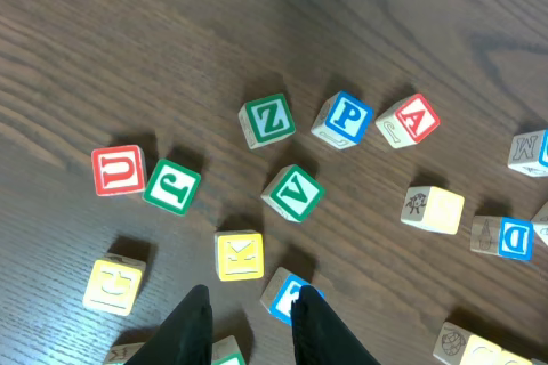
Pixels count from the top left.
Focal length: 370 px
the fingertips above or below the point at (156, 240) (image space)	Below.
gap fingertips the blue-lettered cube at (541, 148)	12.5 inches.
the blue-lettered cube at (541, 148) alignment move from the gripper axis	9.3 inches to the right / 1.5 inches down.
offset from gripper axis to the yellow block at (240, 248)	0.2 inches to the left / 3.2 inches down.
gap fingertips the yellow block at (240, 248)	6.1 inches.
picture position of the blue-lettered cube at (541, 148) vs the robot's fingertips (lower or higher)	Higher.
